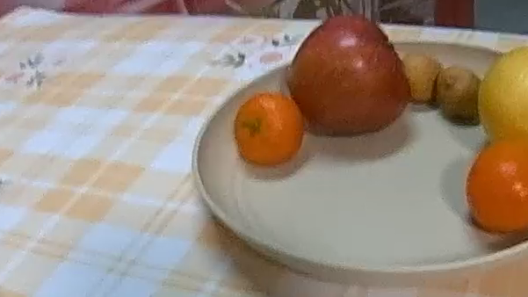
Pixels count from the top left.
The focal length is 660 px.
### The red apple at (348, 83) is how far from the orange at (504, 191)?
(A) 0.052 m (B) 0.095 m (C) 0.029 m
B

### Which lies at a shorter distance from the camera: the orange at (504, 191) or the beige plate?
(A) the beige plate (B) the orange
B

### i wonder if the red apple is wider than 0.03 m
(A) No (B) Yes
B

